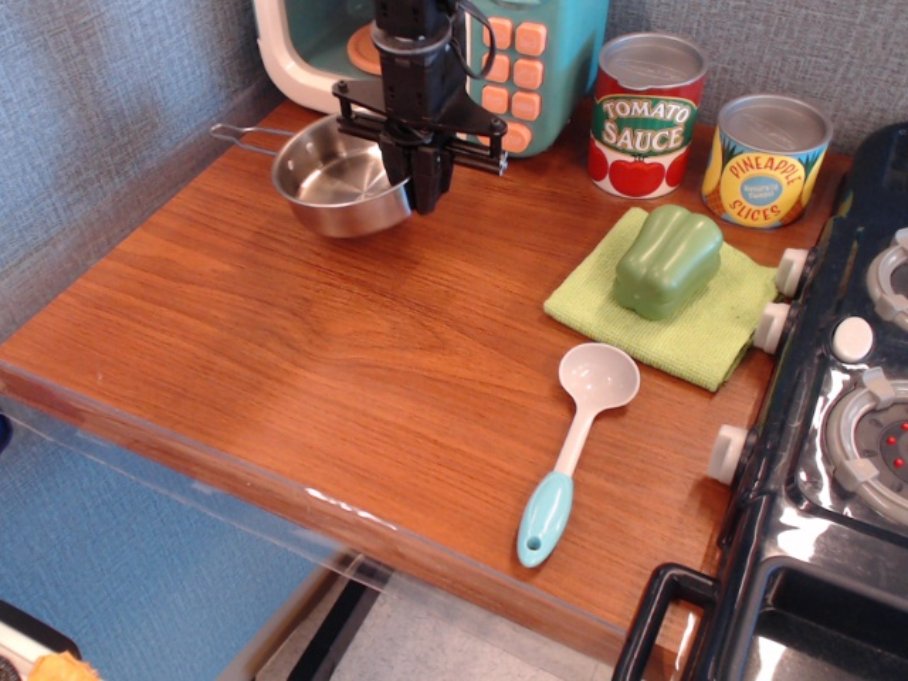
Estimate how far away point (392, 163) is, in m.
0.482
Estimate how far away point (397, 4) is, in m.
0.405
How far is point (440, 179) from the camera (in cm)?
47.6
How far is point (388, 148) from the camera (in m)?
0.474
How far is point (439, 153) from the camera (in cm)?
46.2
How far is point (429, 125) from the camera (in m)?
0.454
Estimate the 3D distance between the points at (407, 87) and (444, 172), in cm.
5.4
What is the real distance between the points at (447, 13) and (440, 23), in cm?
1.0
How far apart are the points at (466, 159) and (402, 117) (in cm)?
4.1
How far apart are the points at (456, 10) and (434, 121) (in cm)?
5.9
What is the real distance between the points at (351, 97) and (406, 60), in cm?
6.1
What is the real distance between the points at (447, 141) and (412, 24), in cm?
7.1
